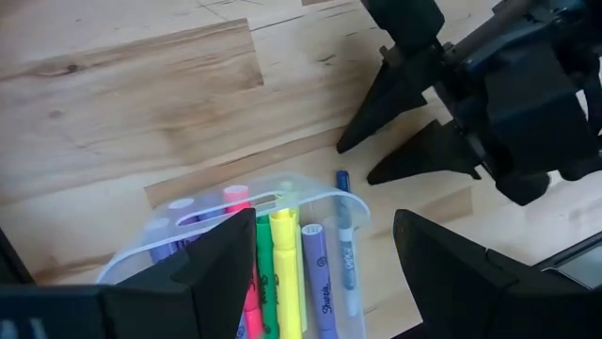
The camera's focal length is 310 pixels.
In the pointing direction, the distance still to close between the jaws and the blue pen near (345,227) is 0.14 meters.
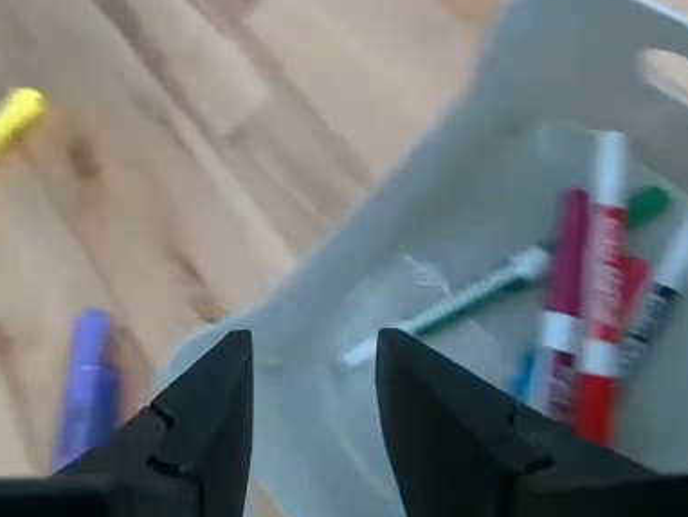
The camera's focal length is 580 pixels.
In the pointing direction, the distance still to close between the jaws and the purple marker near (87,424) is 0.15 meters.
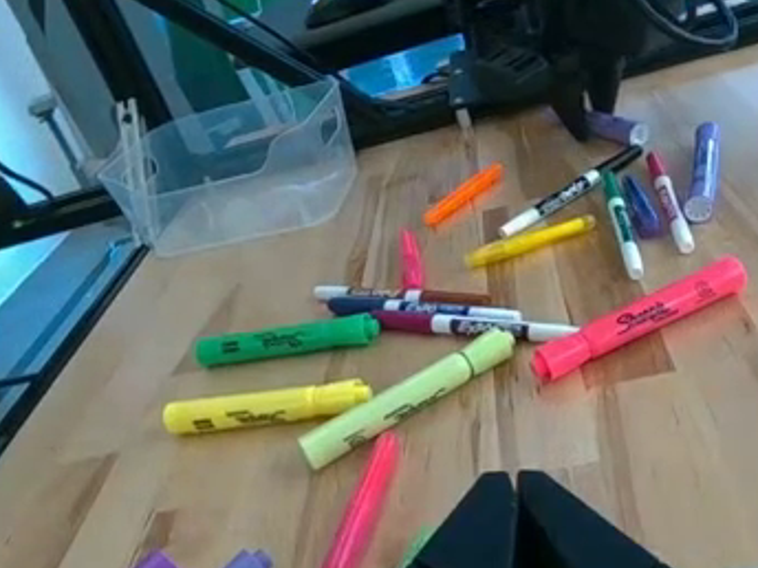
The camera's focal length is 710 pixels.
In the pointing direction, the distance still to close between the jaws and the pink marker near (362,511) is 0.17 meters.
